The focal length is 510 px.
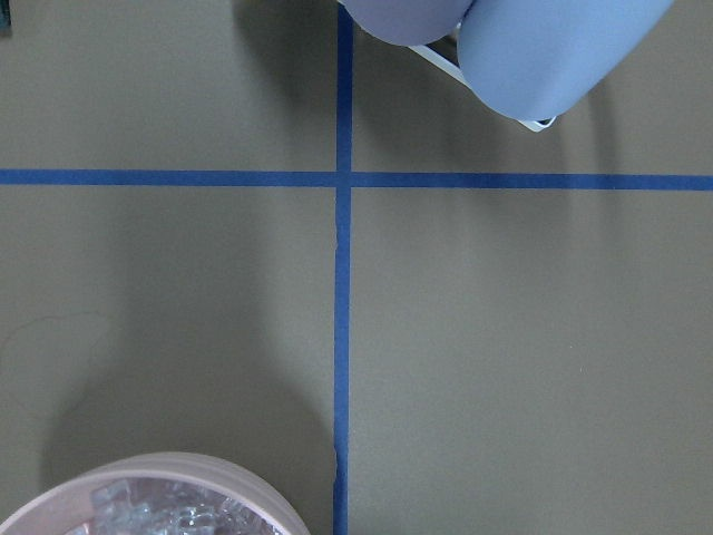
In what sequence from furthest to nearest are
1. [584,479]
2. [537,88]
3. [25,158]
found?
[584,479] → [25,158] → [537,88]

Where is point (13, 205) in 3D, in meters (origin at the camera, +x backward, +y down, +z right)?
(-0.340, -0.040, -0.228)

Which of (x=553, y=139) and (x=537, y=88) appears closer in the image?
(x=537, y=88)

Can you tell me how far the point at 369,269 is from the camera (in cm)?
34.8

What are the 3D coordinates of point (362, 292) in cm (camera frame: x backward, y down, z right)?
(-34.9, 1.8, 0.3)

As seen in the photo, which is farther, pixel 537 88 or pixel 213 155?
pixel 213 155

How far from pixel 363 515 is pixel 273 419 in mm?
92

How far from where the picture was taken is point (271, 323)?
34.9 cm

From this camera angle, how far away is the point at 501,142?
0.34 m

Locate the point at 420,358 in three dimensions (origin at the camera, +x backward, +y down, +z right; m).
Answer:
(-0.352, 0.063, 0.043)

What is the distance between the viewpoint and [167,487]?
31.8cm

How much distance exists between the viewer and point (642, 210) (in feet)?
1.15

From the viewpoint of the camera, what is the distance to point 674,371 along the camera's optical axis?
0.36m

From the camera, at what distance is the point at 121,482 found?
1.036ft

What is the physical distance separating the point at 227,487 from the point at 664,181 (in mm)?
335

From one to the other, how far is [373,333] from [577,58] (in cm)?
20.4

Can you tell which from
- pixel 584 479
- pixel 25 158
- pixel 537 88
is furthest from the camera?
pixel 584 479

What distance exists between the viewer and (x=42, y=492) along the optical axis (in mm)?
352

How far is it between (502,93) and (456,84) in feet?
0.27

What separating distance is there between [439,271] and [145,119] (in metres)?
0.22

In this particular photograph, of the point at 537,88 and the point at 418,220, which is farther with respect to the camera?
the point at 418,220

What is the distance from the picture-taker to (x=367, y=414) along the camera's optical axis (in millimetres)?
354

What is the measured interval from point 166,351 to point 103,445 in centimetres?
7.8
